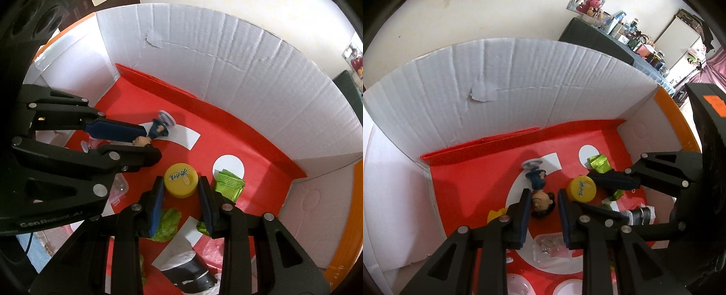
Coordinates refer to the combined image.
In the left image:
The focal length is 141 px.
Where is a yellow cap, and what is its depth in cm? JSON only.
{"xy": [180, 181], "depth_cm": 11.2}
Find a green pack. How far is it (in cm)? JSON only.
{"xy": [228, 185], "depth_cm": 11.6}
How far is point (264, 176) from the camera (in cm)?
12.8
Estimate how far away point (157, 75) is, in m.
0.141
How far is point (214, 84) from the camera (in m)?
0.108
